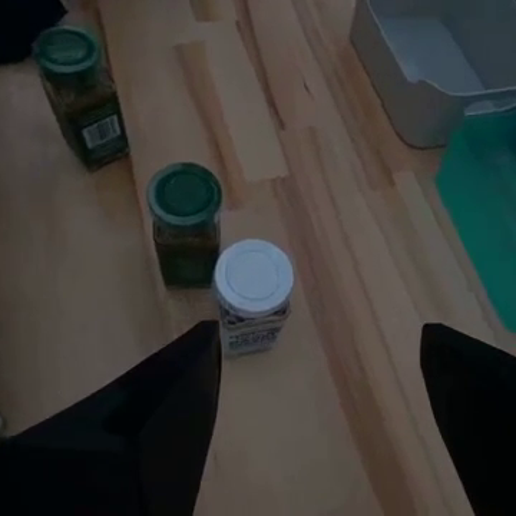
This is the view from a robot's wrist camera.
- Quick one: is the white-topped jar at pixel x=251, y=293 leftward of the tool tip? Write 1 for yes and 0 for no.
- 1
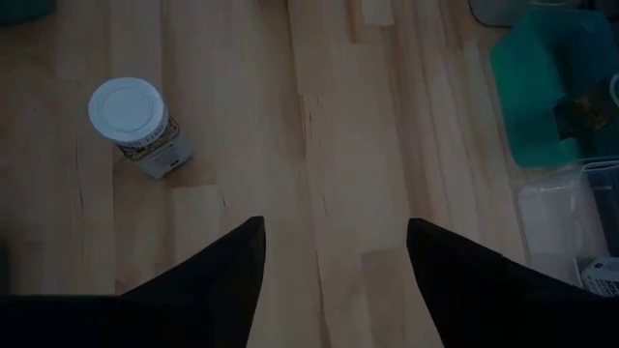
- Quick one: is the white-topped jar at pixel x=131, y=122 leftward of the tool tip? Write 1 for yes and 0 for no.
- 1
